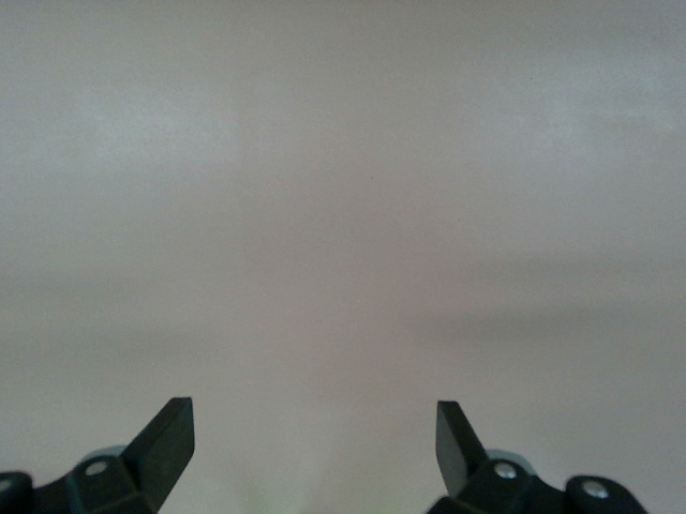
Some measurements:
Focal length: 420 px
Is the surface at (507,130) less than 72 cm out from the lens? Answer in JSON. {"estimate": true}
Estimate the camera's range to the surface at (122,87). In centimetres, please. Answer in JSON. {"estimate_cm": 52.2}
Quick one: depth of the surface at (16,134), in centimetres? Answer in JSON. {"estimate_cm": 53.5}
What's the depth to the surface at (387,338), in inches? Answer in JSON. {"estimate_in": 23.1}
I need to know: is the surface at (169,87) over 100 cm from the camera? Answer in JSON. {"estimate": false}
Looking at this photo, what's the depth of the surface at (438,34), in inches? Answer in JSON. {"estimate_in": 19.9}
